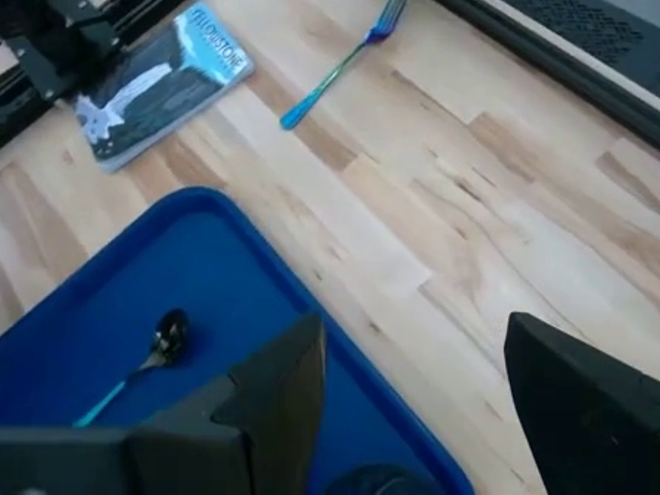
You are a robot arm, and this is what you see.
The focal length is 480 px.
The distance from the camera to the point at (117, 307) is 52 cm.
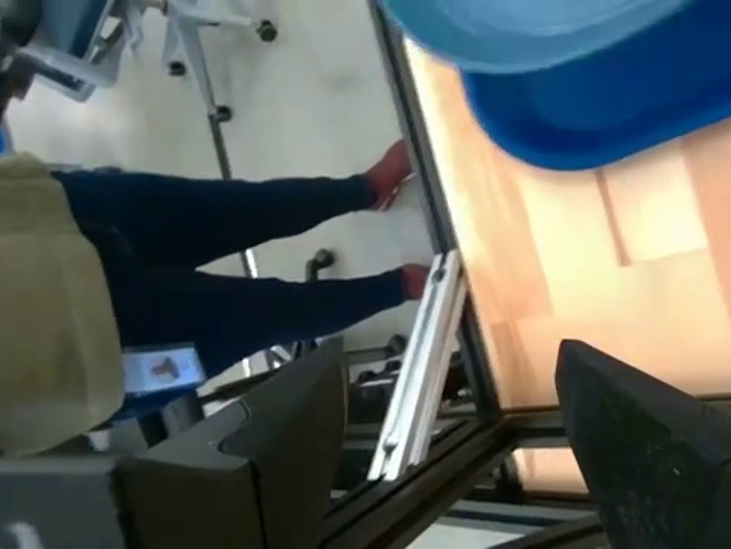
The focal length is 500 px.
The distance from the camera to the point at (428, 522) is 24 cm.
